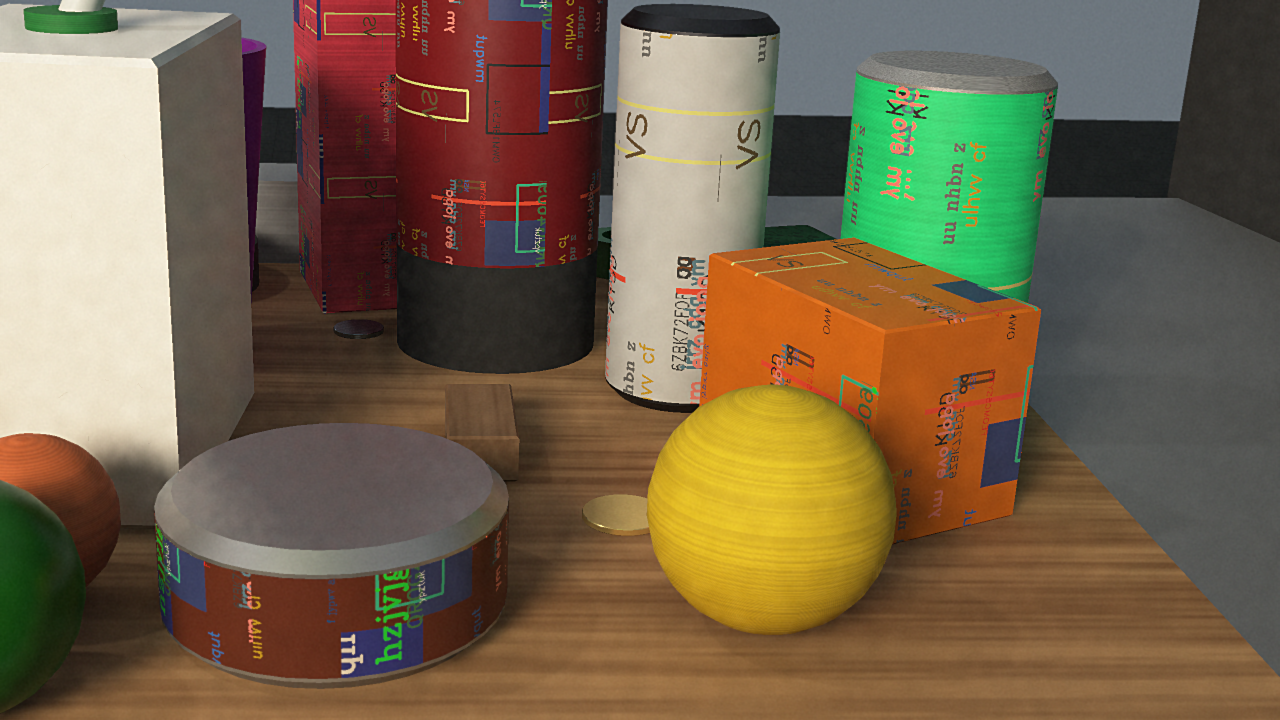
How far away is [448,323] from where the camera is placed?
55.1 cm

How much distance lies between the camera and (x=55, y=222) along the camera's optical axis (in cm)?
38.9

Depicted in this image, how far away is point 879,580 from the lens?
1.352 ft

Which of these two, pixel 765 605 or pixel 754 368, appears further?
pixel 754 368

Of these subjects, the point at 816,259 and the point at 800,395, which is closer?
the point at 800,395

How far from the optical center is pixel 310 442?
394 millimetres

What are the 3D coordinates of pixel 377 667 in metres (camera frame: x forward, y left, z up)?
(0.344, 0.060, -0.070)

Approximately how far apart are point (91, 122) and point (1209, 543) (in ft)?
1.09

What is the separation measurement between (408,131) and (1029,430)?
0.24 metres

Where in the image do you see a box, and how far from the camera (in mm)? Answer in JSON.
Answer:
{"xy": [885, 364], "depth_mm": 410}

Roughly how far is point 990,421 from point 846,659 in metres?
0.10

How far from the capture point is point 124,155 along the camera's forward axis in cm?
38.4

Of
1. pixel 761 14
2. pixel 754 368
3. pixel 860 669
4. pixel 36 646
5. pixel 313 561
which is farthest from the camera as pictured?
pixel 761 14

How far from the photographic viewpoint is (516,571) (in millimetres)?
407

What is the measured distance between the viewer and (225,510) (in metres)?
0.35

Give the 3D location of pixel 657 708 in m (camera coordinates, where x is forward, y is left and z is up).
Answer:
(0.346, -0.004, -0.079)

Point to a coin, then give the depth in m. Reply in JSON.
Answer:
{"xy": [358, 329], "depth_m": 0.589}

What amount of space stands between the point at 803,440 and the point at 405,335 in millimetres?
250

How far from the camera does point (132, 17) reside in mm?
453
